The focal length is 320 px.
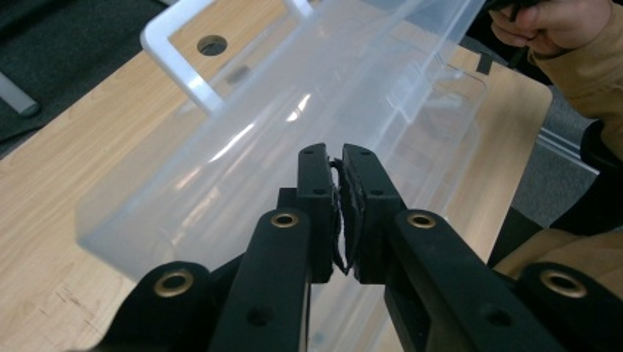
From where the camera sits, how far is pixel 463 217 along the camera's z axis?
41.4cm

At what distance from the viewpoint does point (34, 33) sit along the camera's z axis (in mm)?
1410

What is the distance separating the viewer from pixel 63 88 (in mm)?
1289

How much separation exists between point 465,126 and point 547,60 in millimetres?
136

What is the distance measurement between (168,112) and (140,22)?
1.31 metres

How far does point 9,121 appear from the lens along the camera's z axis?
1209 mm

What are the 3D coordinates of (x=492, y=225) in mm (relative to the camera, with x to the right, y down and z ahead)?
(235, 63, 411)

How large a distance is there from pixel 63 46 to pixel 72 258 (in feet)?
4.78

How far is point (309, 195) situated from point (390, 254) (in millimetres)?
26

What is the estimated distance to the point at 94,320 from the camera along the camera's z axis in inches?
13.61

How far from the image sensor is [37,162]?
1.391 ft

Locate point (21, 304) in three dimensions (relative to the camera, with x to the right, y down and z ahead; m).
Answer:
(-0.320, 0.141, 0.350)

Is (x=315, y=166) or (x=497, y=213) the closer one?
(x=315, y=166)

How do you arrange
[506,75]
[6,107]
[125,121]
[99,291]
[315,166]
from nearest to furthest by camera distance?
[315,166]
[99,291]
[125,121]
[506,75]
[6,107]

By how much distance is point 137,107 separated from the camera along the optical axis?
1.541 feet

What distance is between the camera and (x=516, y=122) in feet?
1.57

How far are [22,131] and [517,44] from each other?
5.132 feet

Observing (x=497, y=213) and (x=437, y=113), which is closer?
(x=497, y=213)

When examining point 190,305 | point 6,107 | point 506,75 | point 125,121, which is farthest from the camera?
point 6,107

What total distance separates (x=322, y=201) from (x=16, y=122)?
5.268ft

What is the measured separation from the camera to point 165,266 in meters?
0.07

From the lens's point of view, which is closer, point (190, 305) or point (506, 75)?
point (190, 305)

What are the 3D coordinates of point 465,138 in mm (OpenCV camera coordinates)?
(225, -55, 466)
